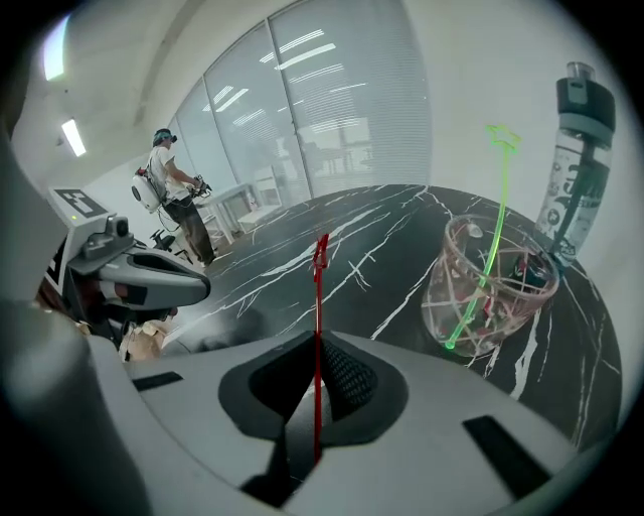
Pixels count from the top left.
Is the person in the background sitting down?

No, they're standing.

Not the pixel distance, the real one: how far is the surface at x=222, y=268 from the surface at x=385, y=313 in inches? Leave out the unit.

12.0

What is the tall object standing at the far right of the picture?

A water bottle

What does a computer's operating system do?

It manages the computer's hardware and lets other programs run.

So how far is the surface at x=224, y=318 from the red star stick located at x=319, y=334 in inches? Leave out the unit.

6.0

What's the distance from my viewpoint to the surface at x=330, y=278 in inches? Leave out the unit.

7.9

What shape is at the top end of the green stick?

The green stick has a star shape at its top end.

